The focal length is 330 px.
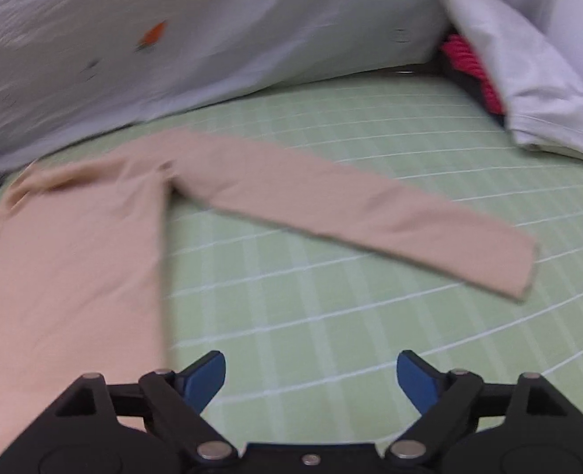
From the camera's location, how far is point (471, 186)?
0.318 metres

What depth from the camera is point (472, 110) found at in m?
0.460

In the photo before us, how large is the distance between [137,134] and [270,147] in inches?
10.47

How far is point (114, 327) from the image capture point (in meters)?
0.237

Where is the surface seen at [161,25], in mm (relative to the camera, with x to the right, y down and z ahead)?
(-218, -356, 436)

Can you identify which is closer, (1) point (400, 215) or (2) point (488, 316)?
(2) point (488, 316)

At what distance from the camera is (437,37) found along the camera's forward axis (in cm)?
50.7

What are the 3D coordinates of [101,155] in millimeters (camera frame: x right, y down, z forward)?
(-315, -143, 474)

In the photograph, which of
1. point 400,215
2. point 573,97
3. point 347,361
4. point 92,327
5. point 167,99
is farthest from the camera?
point 167,99

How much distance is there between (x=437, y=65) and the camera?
0.564 metres

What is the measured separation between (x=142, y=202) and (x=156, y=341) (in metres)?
0.188

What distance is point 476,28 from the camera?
0.385 metres

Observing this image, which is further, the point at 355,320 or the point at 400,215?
the point at 400,215

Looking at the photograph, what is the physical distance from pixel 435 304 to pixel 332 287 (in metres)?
0.077

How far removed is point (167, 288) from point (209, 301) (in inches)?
1.72

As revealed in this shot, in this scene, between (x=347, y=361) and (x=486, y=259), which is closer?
(x=347, y=361)

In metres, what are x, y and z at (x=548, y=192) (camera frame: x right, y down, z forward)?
(0.304, -0.064, 0.306)

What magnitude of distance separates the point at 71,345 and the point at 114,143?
38.6cm

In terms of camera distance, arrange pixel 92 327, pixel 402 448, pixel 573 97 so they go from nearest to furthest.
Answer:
pixel 402 448, pixel 92 327, pixel 573 97

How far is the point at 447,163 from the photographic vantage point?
1.148 feet

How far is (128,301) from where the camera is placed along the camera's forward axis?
0.834 feet

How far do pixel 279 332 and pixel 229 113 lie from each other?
0.393 m

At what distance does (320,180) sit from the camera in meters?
0.339
